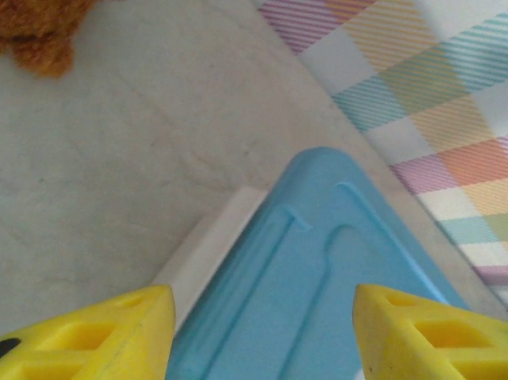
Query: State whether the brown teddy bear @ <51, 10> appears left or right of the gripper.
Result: Left
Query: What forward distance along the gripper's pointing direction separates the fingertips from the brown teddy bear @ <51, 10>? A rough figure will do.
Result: ~8 inches
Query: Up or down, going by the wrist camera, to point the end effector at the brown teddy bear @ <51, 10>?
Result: Up
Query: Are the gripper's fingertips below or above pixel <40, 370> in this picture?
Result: Above
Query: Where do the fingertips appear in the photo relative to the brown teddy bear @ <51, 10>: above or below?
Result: Below
